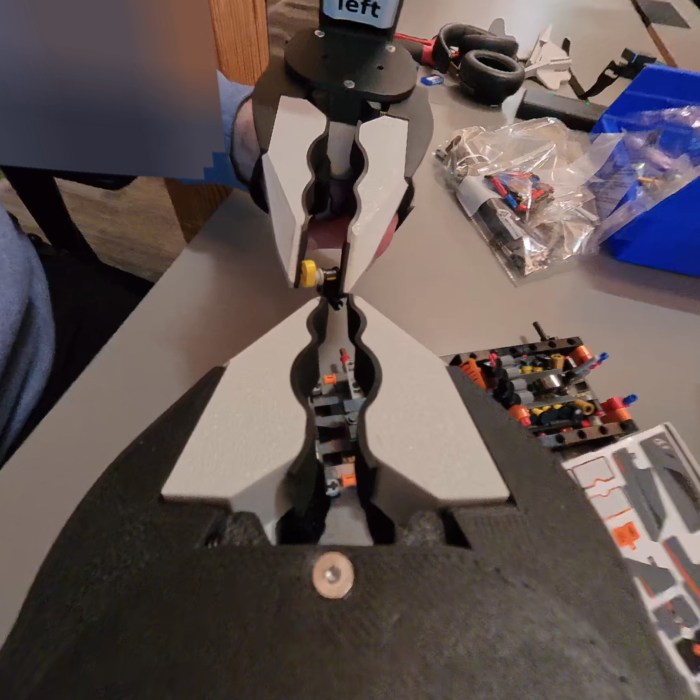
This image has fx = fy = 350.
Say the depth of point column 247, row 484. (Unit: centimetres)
6.6
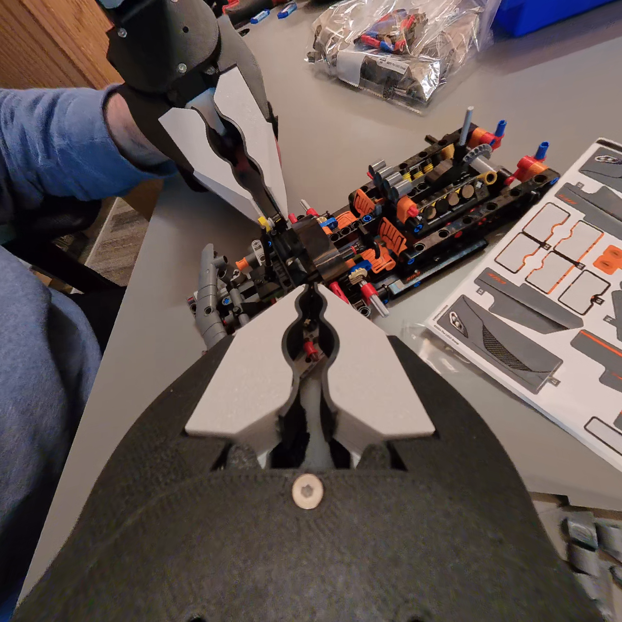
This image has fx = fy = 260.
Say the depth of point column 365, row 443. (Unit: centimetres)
6.7
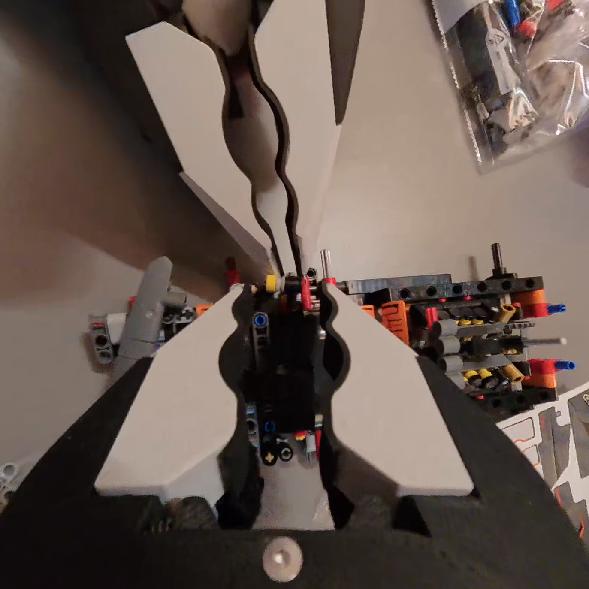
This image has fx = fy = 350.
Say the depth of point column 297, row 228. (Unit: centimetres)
14.8
